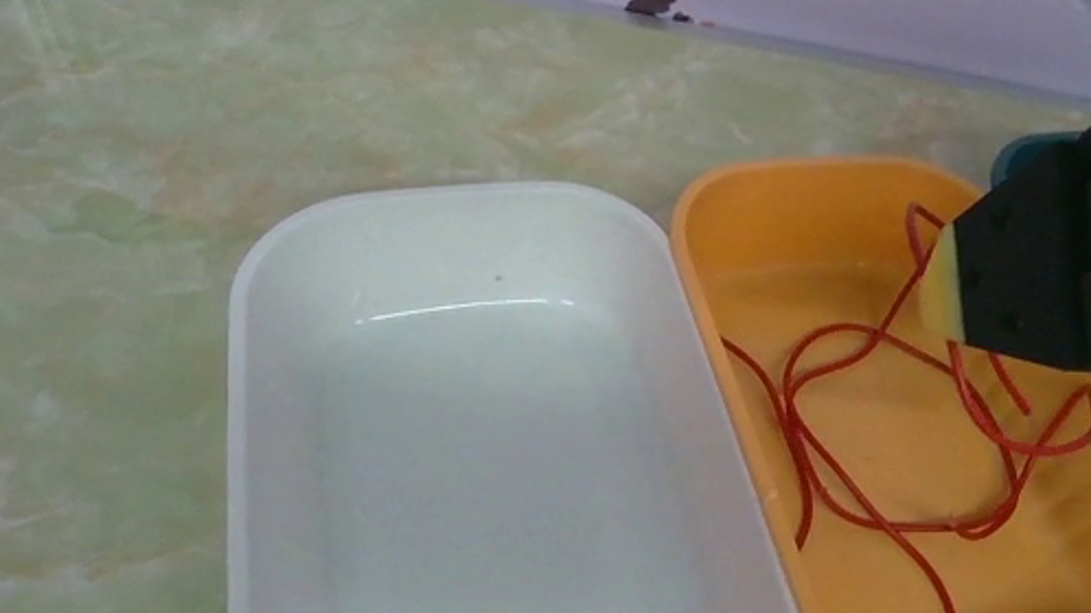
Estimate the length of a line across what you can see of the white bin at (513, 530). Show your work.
Real span ≈ 16.3 cm
Edge pixels: (228, 530), (767, 530)
Span in the image = 767 - 228 = 539 px
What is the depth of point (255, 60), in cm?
45.2
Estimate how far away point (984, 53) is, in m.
0.578
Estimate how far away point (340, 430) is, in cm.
33.7
